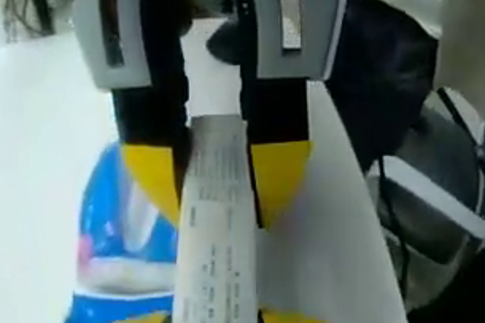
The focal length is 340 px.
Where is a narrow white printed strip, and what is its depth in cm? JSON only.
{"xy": [213, 279], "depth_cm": 11.0}
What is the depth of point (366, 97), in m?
0.540
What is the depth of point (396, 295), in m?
0.234
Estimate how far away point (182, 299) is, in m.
0.105
